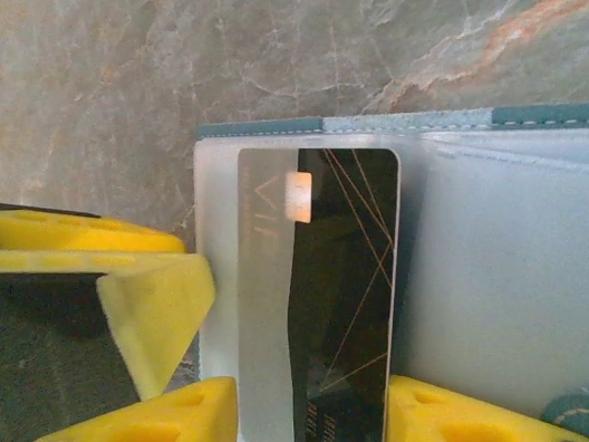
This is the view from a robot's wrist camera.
**Question:** which one closer to camera, the black card at (343, 304) or the point at (322, 32)?
**Answer:** black card at (343, 304)

**Question:** which one closer to camera, the point at (57, 290) or the point at (50, 439)?
**Answer:** point at (50, 439)

**Question:** which one closer to camera, the point at (401, 127) or the point at (281, 45)?
**Answer:** point at (401, 127)

